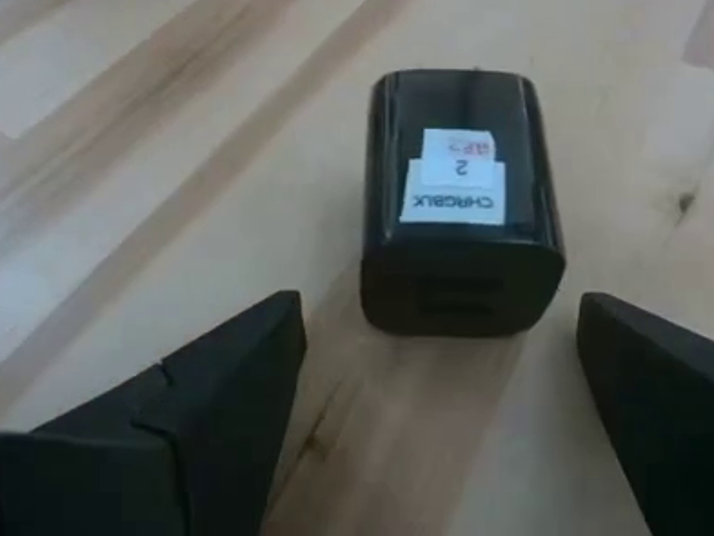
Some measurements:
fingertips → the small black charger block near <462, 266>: 2cm
